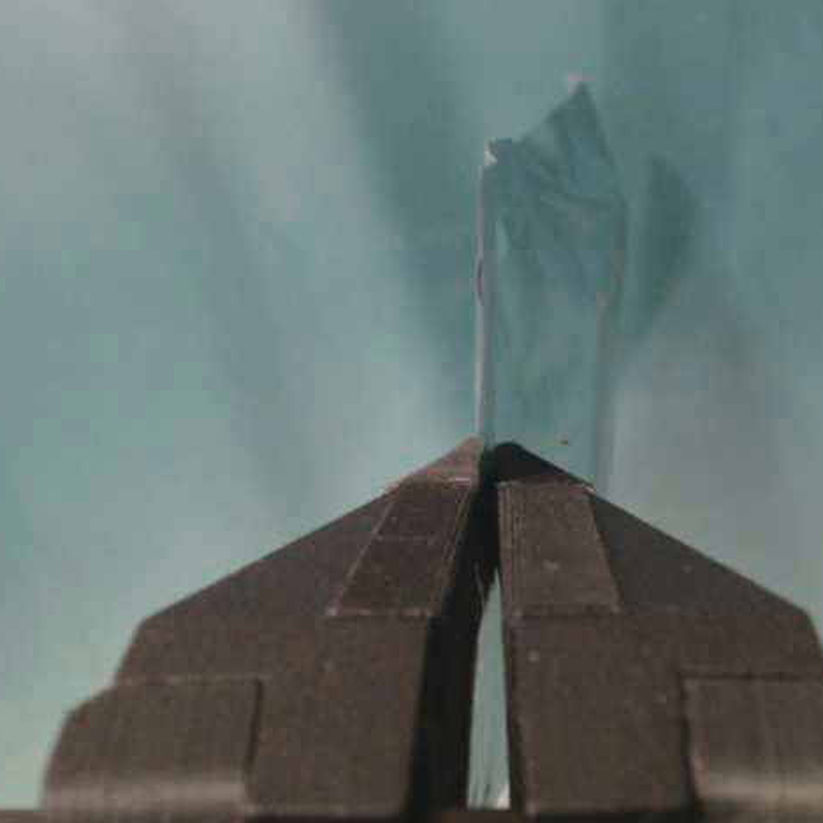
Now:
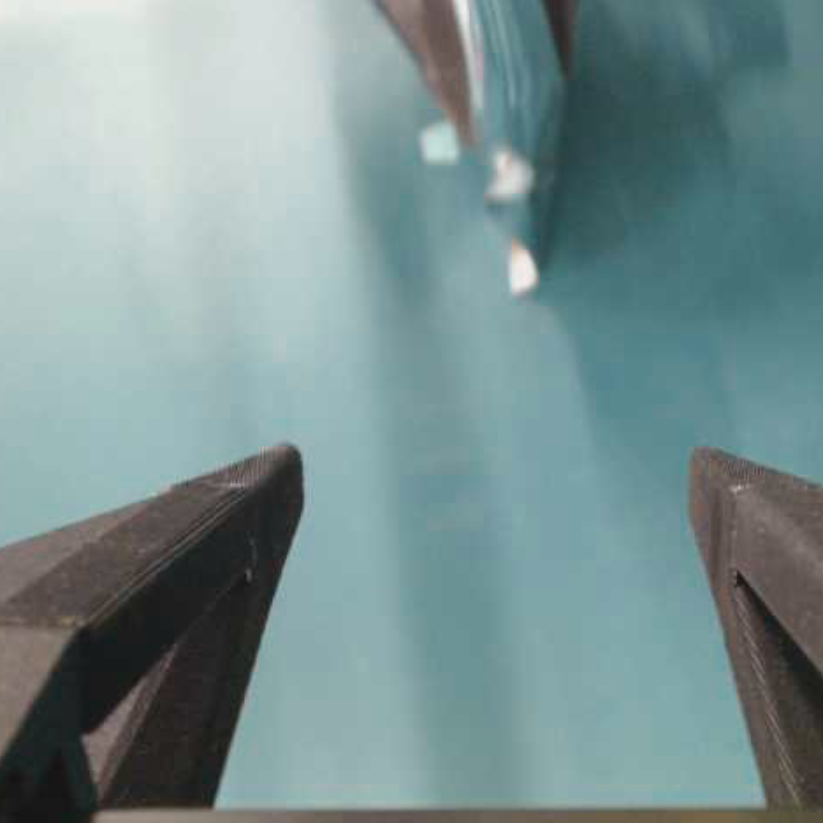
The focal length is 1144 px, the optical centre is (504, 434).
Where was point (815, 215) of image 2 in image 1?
out of view
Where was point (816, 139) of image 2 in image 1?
out of view
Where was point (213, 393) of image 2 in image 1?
[222, 260]
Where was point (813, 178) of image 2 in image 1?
out of view
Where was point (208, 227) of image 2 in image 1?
[168, 63]
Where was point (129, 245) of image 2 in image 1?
[89, 101]
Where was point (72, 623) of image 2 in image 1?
on the gripper
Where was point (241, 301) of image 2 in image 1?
[227, 148]
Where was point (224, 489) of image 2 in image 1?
on the gripper
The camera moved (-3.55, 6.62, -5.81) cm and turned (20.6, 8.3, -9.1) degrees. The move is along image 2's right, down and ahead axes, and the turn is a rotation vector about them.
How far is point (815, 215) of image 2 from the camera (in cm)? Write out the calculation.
Same point in image 1: out of view, so can't triangulate
Estimated depth ≈ 38.1 cm
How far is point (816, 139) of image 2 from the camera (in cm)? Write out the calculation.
Same point in image 1: out of view, so can't triangulate
Estimated depth ≈ 38.6 cm
